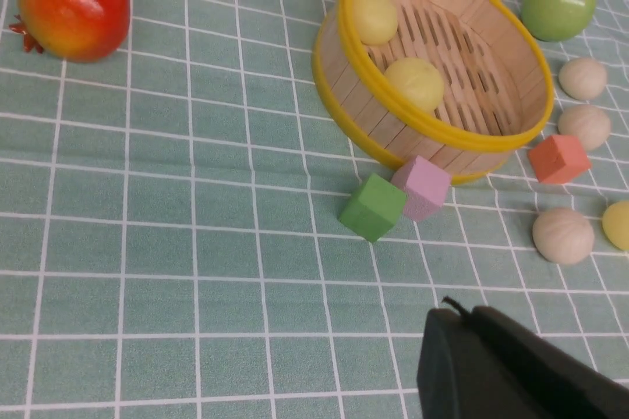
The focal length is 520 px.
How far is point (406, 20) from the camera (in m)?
0.553
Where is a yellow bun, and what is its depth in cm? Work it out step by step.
Pixel: (412, 74)
Edge pixels: (397, 60), (441, 102)
Size in pixels = √((441 - 397)² + (102 - 60)²) = 61 px
True size ≈ 5.3 cm
Distance = focal length × true size / size in pixels = 520 × 5.3 / 61 = 45.2 cm
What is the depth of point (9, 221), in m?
0.341
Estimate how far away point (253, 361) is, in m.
0.353
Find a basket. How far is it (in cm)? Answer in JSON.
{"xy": [464, 34], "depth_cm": 57.2}
